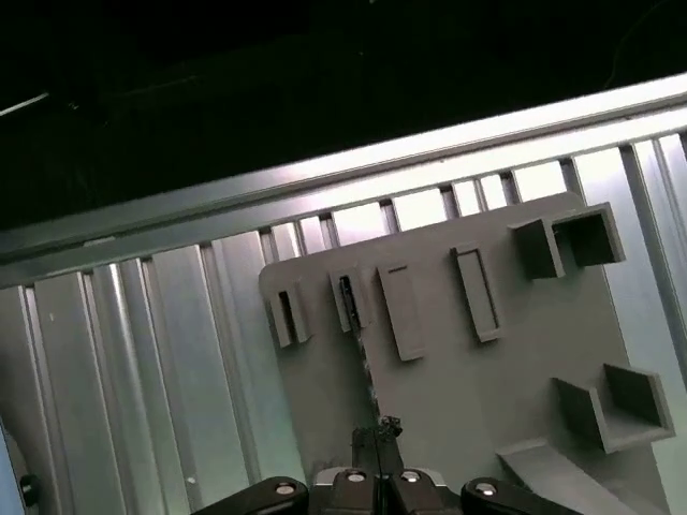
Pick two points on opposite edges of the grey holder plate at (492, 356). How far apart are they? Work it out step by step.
Physical size ≈ 20.7 cm
Opposite edges: (295, 428), (624, 348)
Size in pixels = √((624 − 295)² + (428 − 348)²) = 339 px
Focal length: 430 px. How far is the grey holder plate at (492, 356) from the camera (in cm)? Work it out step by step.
Distance = focal length × physical size / size in pixels = 430 × 20.7 / 339 = 26.3 cm
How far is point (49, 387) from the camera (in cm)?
27.0
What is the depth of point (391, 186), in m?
0.275
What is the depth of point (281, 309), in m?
0.242
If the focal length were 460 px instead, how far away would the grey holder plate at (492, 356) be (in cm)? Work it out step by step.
Distance = focal length × physical size / size in pixels = 460 × 20.7 / 339 = 28.1 cm
